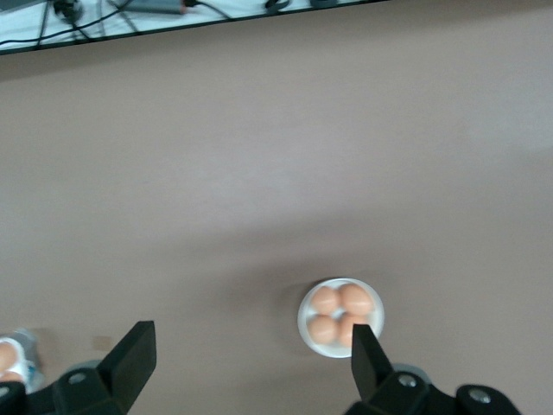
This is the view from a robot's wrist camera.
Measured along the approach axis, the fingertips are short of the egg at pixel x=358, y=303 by 30.9 cm.
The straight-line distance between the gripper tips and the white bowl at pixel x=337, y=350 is 38.0 cm.
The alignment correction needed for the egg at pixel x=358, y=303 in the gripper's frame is 12.9 cm right and 11.4 cm down.
